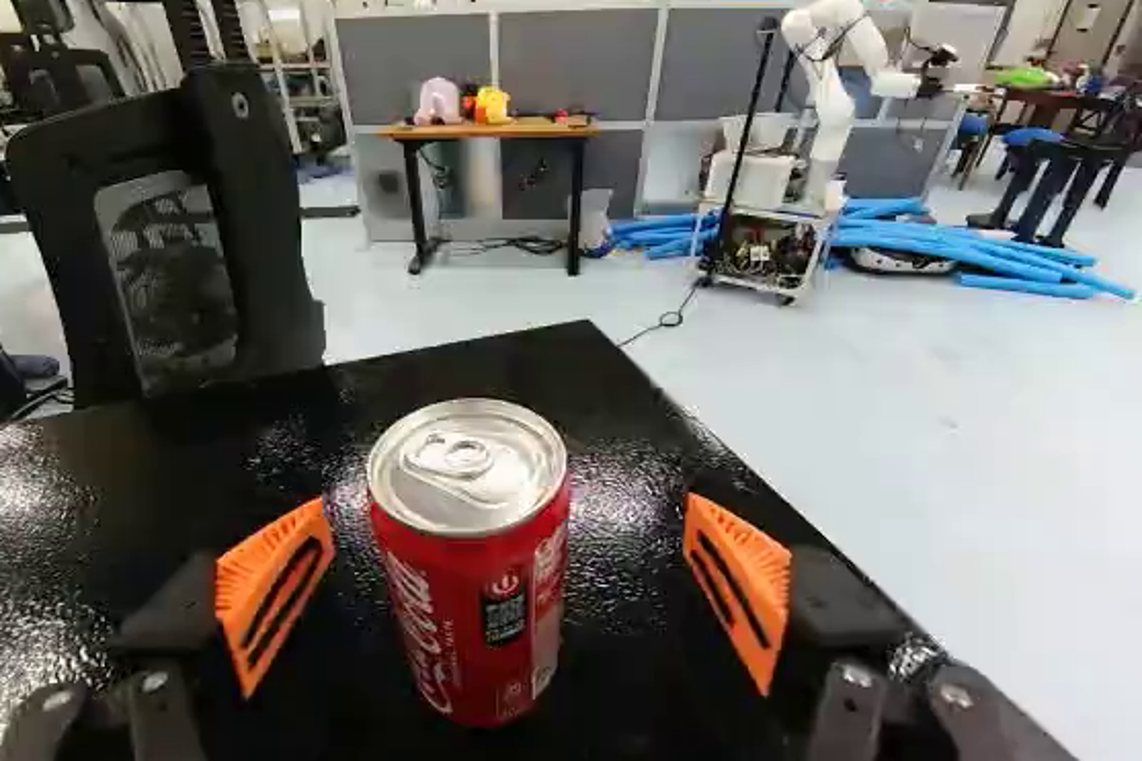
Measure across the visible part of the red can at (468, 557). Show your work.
Physical size ≈ 11.3 cm
Edges: (468, 398), (468, 725)
Size in the image = 725 - 398 = 327 px
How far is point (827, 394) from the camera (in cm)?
177.4
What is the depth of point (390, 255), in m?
3.112
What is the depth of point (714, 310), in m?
2.345
